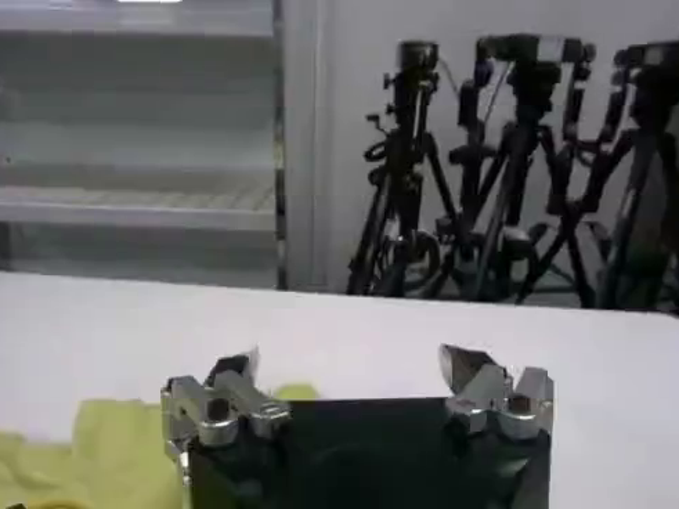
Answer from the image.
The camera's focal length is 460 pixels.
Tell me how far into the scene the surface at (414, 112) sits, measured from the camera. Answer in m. 0.85 metres.
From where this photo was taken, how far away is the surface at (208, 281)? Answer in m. 1.35 metres.
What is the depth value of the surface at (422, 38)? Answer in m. 1.30 metres.
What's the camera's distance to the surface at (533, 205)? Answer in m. 1.30 metres.
